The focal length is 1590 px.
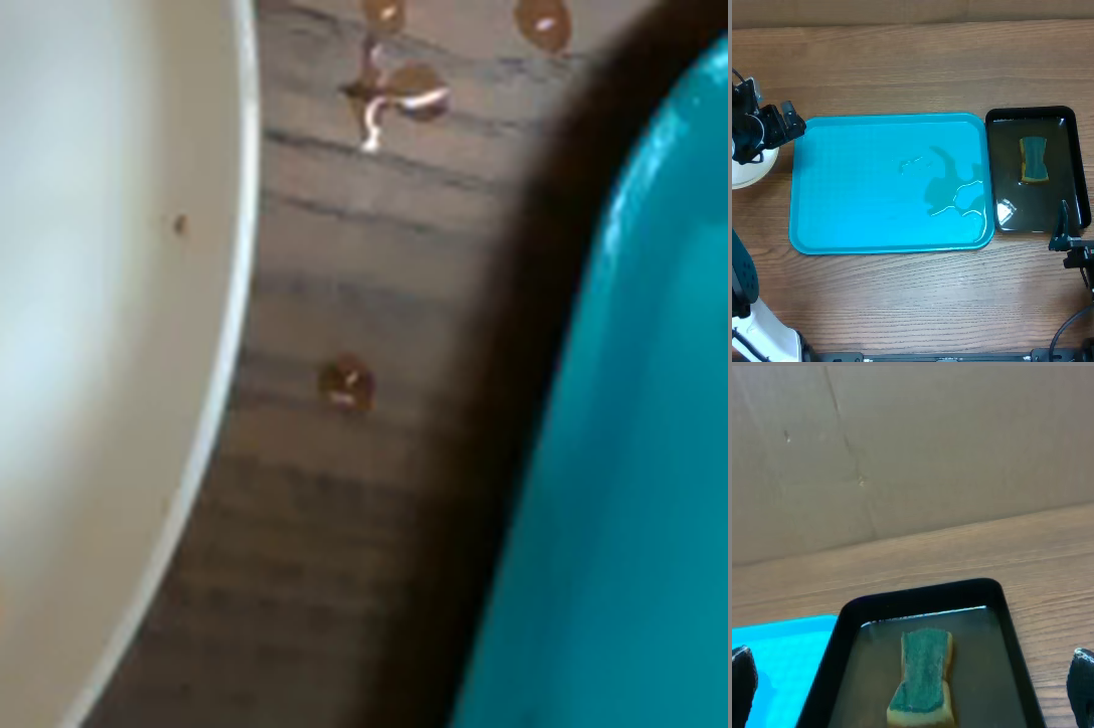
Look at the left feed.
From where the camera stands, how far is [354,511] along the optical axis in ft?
0.590

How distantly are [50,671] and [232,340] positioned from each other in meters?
0.035

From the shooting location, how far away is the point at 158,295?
162 mm

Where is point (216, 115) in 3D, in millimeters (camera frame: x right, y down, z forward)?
(-13, -24, 157)

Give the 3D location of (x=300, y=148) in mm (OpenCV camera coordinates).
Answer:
(-6, -23, 172)

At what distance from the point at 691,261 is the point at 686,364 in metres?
0.012

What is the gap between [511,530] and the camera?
17.4 centimetres

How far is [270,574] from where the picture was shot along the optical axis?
0.180 meters

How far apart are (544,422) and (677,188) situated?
29mm

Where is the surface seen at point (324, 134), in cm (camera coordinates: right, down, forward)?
(-0.3, -2.4, 17.3)

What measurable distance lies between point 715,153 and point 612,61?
1.6 centimetres

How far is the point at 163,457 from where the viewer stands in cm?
16.0

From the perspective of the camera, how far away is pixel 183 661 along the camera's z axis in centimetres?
18.0

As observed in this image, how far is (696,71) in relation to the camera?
0.165 meters

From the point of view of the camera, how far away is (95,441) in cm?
16.4

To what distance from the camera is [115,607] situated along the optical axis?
0.160 meters
